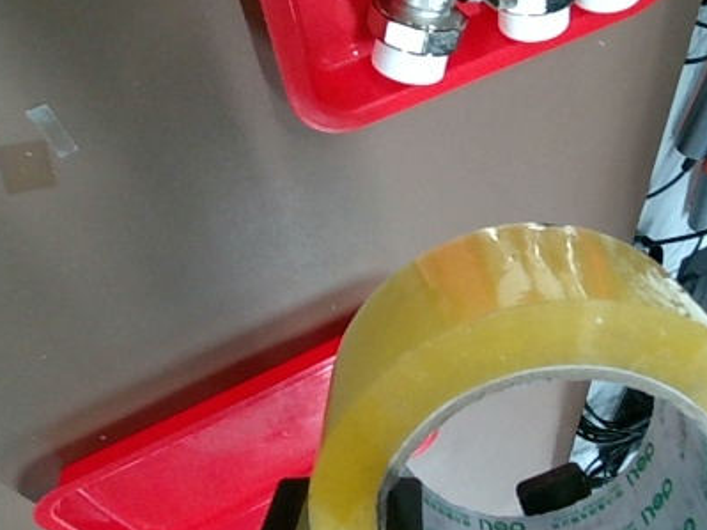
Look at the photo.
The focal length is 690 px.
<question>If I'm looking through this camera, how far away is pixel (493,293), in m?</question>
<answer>0.14 m</answer>
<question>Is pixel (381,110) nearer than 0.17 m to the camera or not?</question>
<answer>no</answer>
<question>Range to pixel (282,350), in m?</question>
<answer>0.56 m</answer>
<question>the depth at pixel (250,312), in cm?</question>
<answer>51 cm</answer>
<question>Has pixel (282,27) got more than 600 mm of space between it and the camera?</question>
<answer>no</answer>
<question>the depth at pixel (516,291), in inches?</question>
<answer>5 in</answer>
